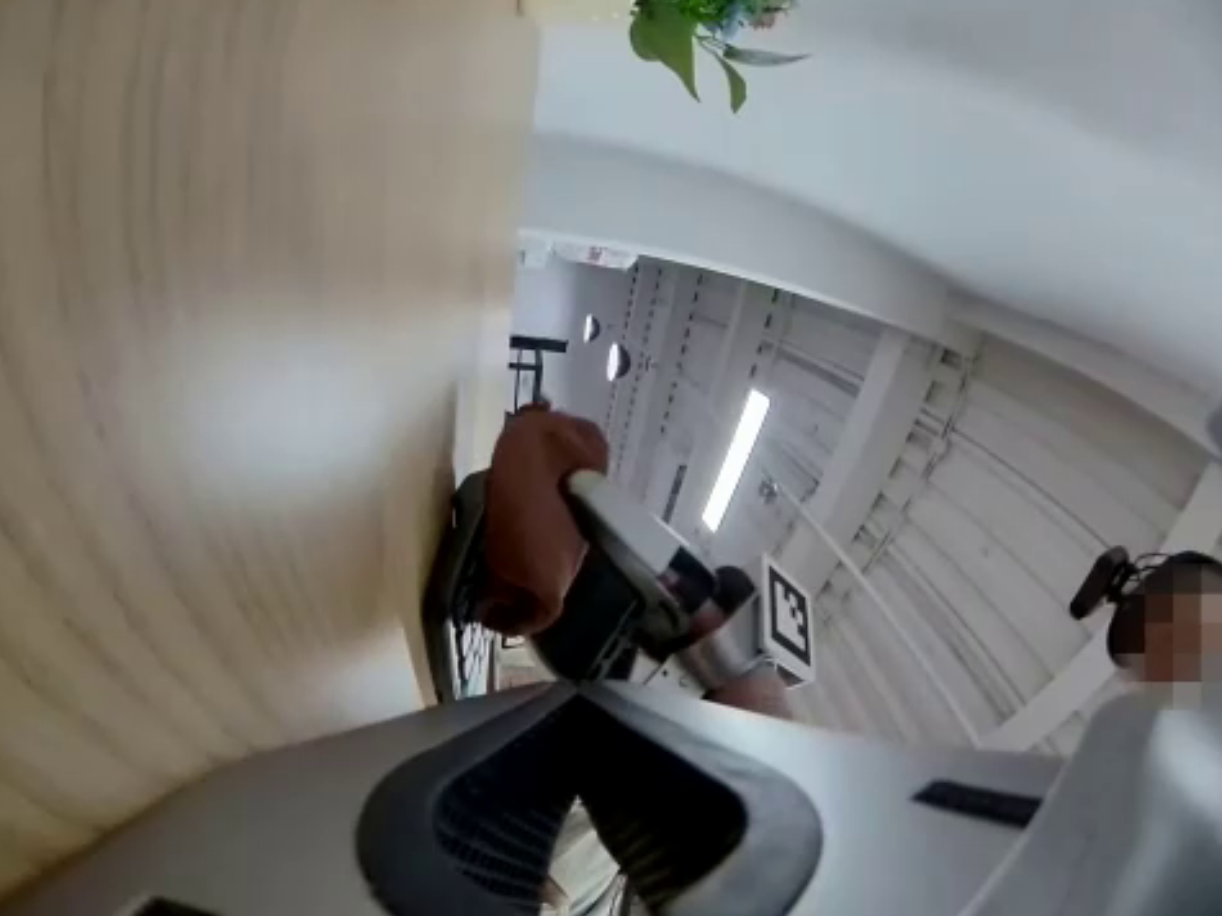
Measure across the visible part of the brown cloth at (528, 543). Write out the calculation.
Actual size ~ 13.0 cm
Edges: (506, 635), (561, 415)
Size in pixels = sqrt((561 - 506)**2 + (635 - 415)**2) = 227 px
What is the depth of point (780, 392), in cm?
312.5
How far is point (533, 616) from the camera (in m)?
0.183
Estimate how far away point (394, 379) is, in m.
0.110
